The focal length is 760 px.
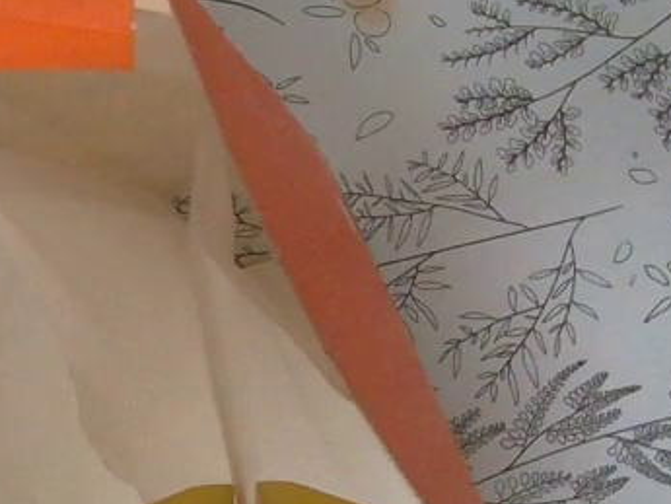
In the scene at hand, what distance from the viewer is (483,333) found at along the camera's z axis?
0.196 meters

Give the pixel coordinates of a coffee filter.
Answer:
(57,349)

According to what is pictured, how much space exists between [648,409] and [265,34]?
136 mm

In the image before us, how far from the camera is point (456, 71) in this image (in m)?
0.207

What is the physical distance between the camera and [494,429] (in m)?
0.192

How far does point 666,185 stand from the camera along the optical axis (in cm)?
20.4

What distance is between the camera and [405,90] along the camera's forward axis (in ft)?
0.675

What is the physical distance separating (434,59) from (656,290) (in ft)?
0.266

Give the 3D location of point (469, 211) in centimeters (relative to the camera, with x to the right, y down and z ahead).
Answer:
(3.4, -1.1, 20.1)

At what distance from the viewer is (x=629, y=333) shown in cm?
19.8

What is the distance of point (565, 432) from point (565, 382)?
0.040ft

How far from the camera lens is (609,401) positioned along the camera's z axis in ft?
0.638

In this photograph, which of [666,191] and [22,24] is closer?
[22,24]

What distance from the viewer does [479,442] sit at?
0.191m

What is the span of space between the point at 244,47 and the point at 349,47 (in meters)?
0.029

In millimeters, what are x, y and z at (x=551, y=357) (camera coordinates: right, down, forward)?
(52, 26, 196)

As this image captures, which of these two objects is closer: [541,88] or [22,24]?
[22,24]
